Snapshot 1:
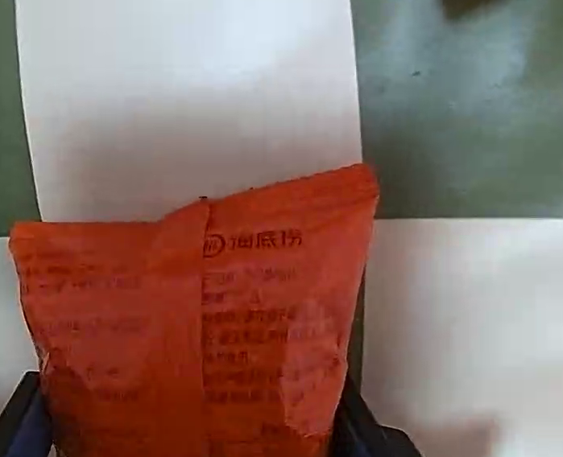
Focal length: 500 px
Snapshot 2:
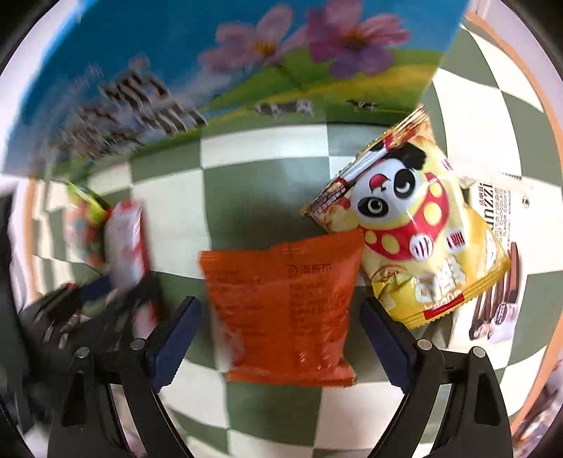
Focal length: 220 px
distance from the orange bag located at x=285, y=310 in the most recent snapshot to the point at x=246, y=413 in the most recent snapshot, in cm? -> 12.5 cm
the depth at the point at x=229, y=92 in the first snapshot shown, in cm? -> 10.3 cm
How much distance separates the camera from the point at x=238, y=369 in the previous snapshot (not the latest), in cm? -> 8.4 cm
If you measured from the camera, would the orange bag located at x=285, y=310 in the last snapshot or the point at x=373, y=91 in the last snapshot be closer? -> the point at x=373, y=91 in the last snapshot
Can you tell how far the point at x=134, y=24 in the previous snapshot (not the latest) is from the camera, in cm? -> 10.2 cm
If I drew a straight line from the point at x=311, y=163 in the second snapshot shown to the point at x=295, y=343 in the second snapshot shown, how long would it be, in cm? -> 9.4 cm
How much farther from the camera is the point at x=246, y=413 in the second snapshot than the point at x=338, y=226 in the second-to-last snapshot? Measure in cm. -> 5.2 cm
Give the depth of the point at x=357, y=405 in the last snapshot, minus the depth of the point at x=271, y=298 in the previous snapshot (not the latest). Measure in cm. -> 3.2 cm
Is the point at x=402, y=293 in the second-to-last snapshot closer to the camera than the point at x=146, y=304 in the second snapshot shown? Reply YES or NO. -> YES
